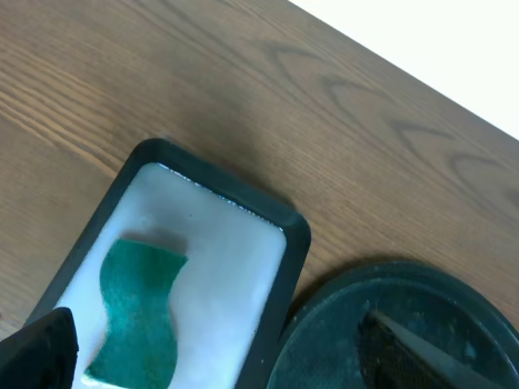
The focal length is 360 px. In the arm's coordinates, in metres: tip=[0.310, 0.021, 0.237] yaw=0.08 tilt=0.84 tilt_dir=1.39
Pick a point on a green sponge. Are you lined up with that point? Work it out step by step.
Green sponge: at (137, 357)
Spot straight below the gripper: (138, 329)
Offset right in the picture ≈ 0.001 m
Offset up in the picture ≈ -0.020 m
Picture right, in the arm's axes = (cos(yaw), sin(yaw)) = (cos(0.08), sin(0.08)) = (0.997, 0.080)
Picture up, in the arm's axes = (-sin(yaw), cos(yaw)) = (-0.080, 0.997)
Move = offset right × picture right + offset up × picture up = 0.001 × (0.997, 0.080) + (-0.020) × (-0.080, 0.997) = (0.003, -0.020) m
New position = tip + move = (0.310, 0.021) + (0.003, -0.020) = (0.313, 0.001) m
Distance to move = √(0.003² + (-0.020)²) = 0.02022 m
Lined up (within 0.02 m)? 0.02022 ≥ 0.02, so no
